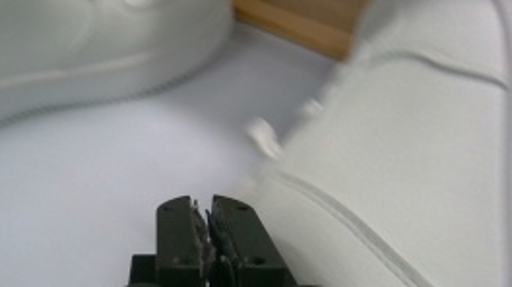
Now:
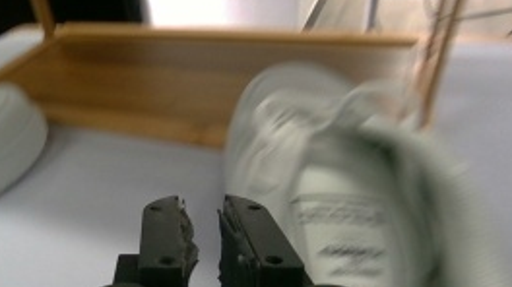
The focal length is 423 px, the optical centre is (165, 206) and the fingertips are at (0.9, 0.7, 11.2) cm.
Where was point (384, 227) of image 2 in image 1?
out of view
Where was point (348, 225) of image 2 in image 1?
out of view
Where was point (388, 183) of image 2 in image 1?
out of view
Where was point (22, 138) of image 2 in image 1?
[206, 26]
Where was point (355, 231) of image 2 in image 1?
out of view
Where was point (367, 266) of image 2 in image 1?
out of view
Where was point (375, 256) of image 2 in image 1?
out of view
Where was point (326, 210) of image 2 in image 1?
out of view
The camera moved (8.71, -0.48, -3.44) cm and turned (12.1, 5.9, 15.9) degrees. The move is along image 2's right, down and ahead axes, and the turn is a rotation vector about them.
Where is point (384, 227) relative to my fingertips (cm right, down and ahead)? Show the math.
Match in image 1: out of view, so can't triangulate
Depth by eye ~ 16.8 cm
Right of the camera = (x - centre x) * depth / focal length = (384 - 165) * 16.8 / 423 = 8.7 cm
Down from the camera = (y - centre y) * depth / focal length = (227 - 206) * 16.8 / 423 = 0.8 cm
Offset = (right, down, depth) - fingertips = (8.7, 0.8, 16.8) - (0.9, 0.7, 11.2) = (7.8, 0.1, 5.6) cm
Would the fingertips close on that exact spot? no
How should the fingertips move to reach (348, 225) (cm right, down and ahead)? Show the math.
Match in image 1: out of view, so can't triangulate
Depth by eye ~ 16.9 cm
Right of the camera = (x - centre x) * depth / focal length = (348 - 165) * 16.9 / 423 = 7.3 cm
Down from the camera = (y - centre y) * depth / focal length = (225 - 206) * 16.9 / 423 = 0.8 cm
Offset = (right, down, depth) - fingertips = (7.3, 0.8, 16.9) - (0.9, 0.7, 11.2) = (6.4, 0.1, 5.7) cm
Would the fingertips close on that exact spot? no
